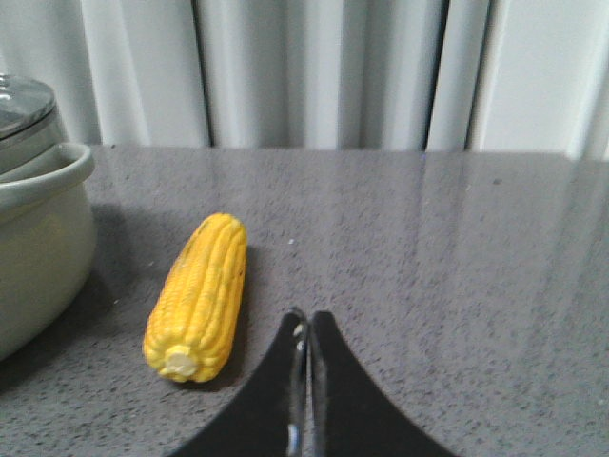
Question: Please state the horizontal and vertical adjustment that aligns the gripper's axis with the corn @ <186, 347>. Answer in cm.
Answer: 7 cm to the left; 8 cm down

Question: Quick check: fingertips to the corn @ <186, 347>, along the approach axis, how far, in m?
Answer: 0.12 m

